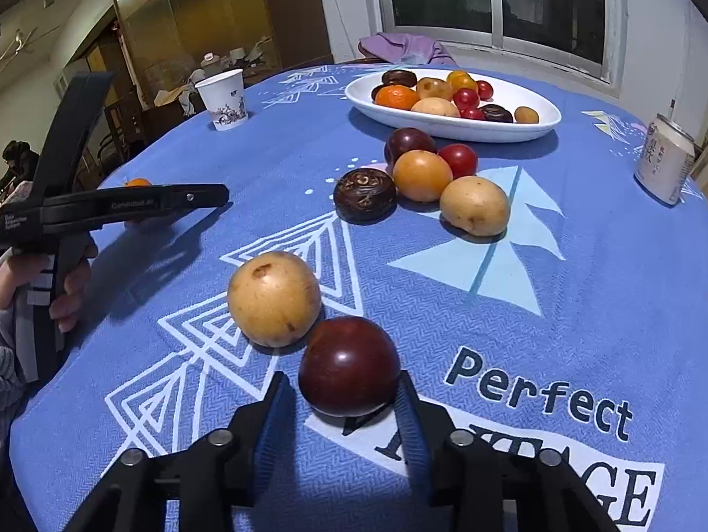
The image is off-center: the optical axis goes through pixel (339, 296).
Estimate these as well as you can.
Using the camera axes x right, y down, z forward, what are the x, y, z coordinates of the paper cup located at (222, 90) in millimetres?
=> [-166, -292, 328]
